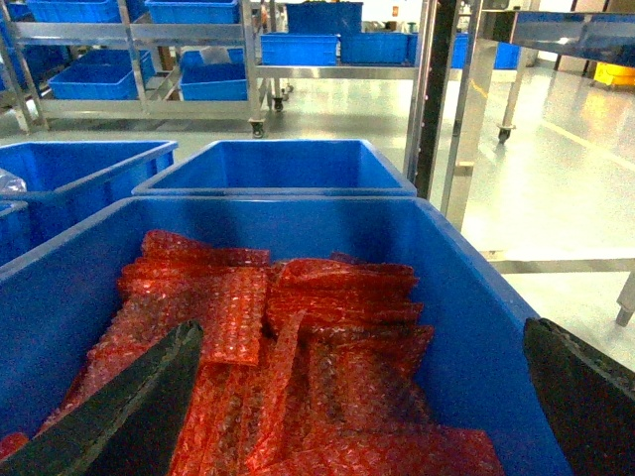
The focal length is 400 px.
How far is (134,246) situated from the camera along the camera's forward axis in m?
0.430

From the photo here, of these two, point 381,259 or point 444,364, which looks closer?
point 444,364

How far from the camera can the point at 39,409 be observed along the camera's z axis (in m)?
0.283

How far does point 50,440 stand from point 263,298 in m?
0.305

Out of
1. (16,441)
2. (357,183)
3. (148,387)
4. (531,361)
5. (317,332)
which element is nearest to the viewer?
(148,387)

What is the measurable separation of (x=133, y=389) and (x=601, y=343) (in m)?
1.159

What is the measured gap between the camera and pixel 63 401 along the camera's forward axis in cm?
30.6

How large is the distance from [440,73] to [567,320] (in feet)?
2.417

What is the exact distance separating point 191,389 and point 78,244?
305 millimetres

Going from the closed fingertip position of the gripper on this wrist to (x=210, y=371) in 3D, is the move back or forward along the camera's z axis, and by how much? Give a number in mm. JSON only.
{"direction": "forward", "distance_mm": 194}

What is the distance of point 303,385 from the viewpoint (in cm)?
32.5

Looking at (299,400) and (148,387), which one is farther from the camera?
(299,400)

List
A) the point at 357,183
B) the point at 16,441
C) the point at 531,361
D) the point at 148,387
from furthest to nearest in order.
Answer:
the point at 357,183
the point at 16,441
the point at 531,361
the point at 148,387

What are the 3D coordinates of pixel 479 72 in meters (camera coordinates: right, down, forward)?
(0.258, -0.289, 0.666)

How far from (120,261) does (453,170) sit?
586 millimetres

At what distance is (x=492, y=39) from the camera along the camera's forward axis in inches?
25.02

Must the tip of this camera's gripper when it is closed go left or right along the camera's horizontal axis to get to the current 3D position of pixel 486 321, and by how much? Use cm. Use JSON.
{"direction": "right", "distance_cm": 9.4}

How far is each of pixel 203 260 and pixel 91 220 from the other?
0.110 m

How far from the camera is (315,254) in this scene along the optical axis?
48.4cm

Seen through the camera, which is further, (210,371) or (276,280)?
(276,280)

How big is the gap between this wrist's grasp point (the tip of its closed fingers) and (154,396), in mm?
49

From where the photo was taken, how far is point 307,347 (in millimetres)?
355

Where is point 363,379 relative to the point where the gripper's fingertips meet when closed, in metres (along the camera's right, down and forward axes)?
(0.023, 0.088, 0.229)

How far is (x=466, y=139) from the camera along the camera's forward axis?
0.718 metres

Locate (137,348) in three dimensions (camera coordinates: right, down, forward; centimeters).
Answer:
(-14.8, 8.2, 31.3)

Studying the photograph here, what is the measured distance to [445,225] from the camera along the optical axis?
0.376m

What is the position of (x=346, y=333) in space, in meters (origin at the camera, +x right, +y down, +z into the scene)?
(0.019, 0.079, 0.357)
